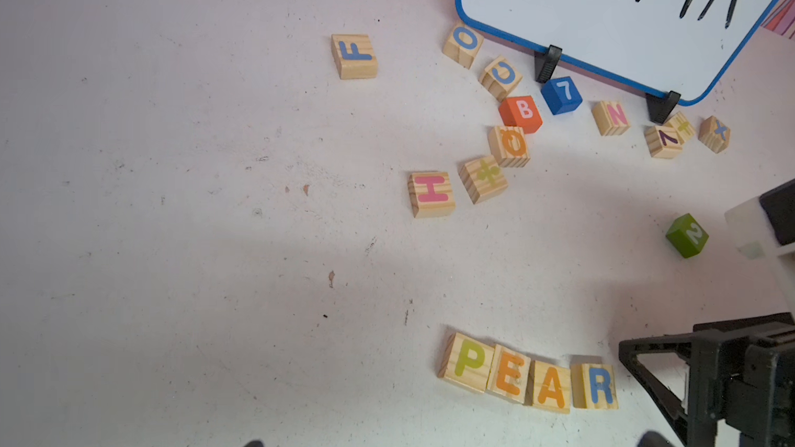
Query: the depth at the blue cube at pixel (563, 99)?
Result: Somewhere near 33.9 cm.
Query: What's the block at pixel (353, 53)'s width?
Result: Looks like 3.2 cm.
